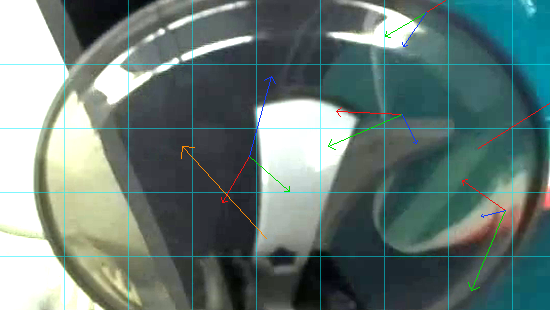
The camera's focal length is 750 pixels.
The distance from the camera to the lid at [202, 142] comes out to 15 centimeters.
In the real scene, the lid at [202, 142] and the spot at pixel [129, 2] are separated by 14 centimeters, point to point.
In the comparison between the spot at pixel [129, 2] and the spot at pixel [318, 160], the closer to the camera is the spot at pixel [318, 160].
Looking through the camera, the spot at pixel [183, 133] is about 14 centimeters away.
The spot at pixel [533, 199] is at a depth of 17 centimeters.
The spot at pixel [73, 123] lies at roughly 15 centimeters from the camera.
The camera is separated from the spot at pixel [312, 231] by 15 centimeters.
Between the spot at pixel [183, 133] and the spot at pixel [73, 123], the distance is 2 centimeters.
